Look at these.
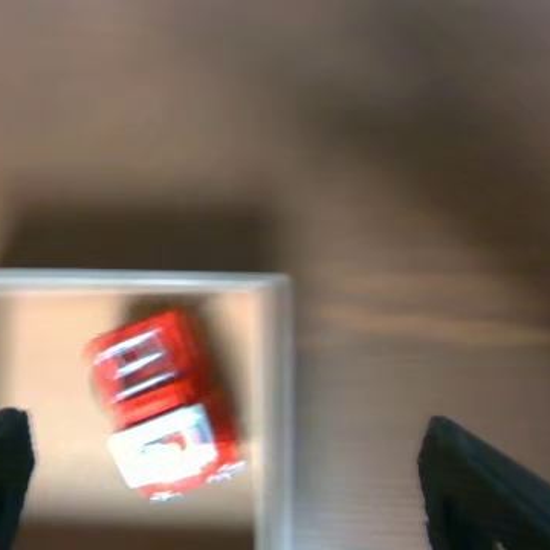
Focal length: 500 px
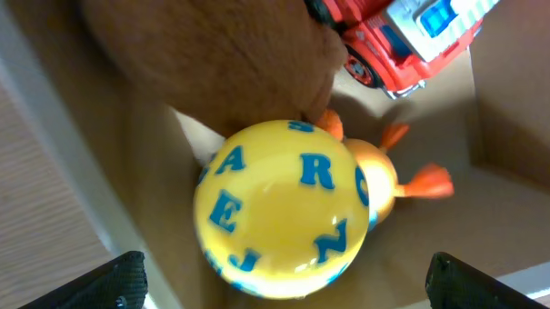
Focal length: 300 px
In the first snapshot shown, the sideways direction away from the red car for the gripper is right.
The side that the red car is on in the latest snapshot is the right.
